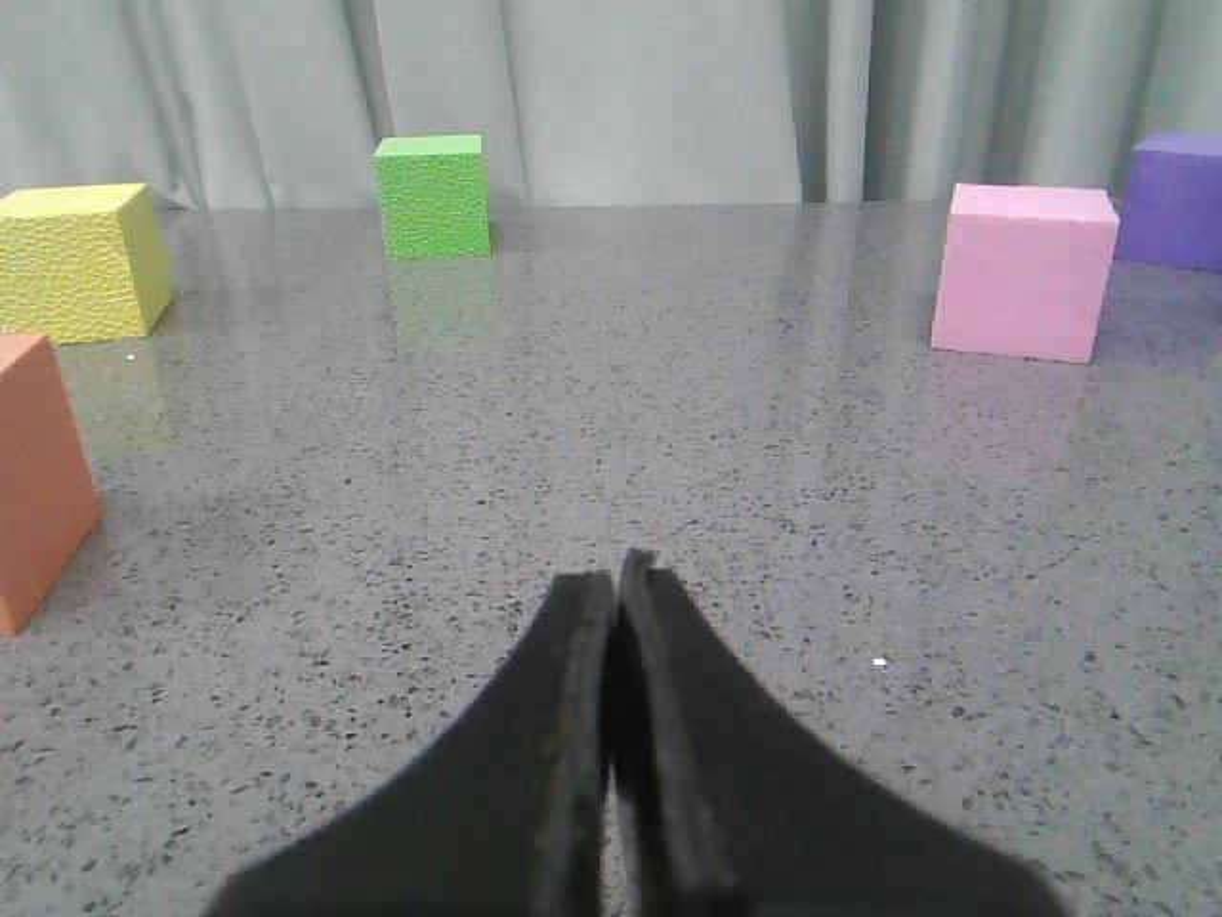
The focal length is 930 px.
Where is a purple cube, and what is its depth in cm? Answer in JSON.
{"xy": [1173, 195], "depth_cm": 49.8}
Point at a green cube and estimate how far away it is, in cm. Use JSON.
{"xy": [430, 176], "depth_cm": 53.5}
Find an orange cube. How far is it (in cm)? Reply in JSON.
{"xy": [48, 497], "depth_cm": 26.5}
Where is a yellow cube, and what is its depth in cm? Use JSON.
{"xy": [83, 253], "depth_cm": 42.1}
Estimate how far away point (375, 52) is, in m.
0.645
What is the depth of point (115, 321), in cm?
43.7
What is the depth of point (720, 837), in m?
0.063
